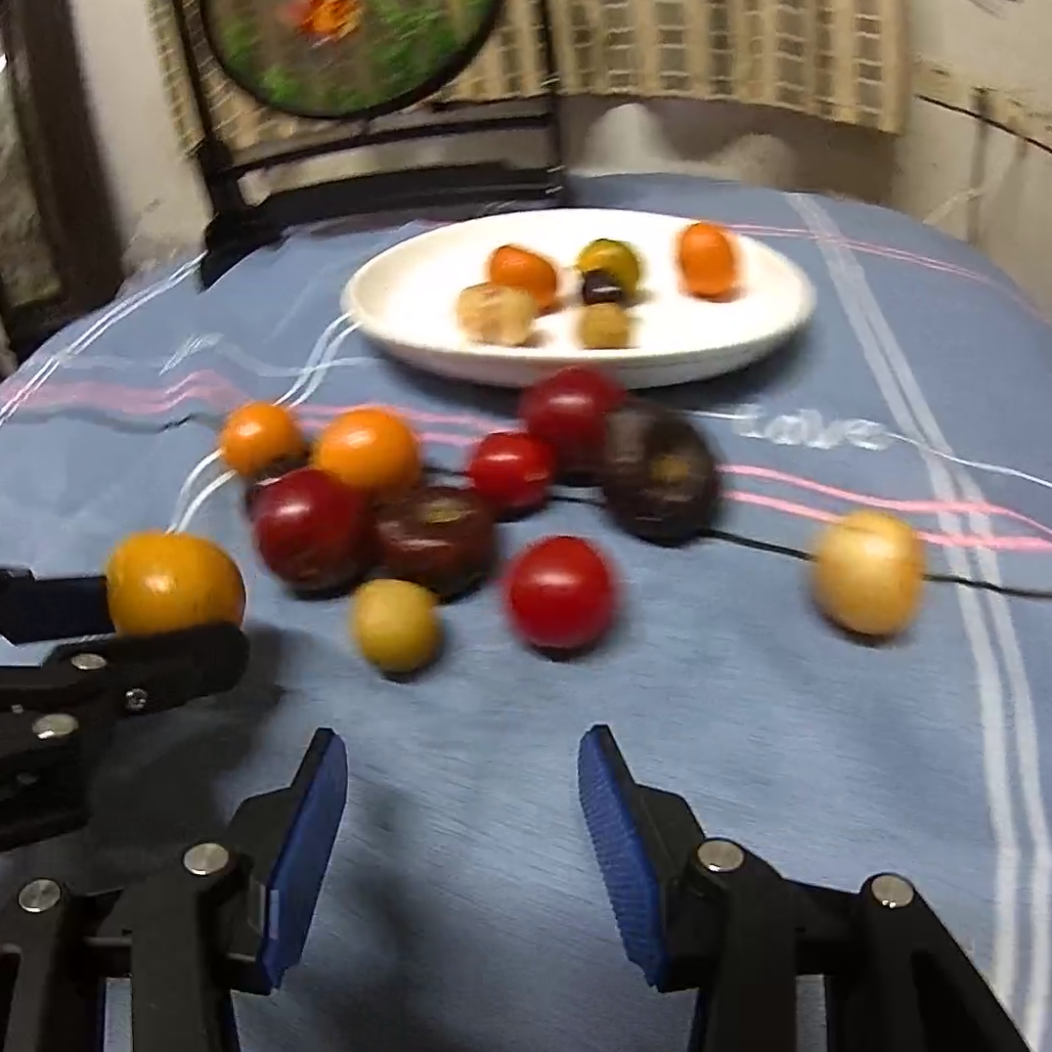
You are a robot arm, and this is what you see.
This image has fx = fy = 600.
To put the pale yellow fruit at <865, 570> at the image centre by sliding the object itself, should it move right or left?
left
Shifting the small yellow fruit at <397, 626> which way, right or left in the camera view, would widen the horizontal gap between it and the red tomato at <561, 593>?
left
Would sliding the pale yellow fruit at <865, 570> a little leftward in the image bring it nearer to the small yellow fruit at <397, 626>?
yes
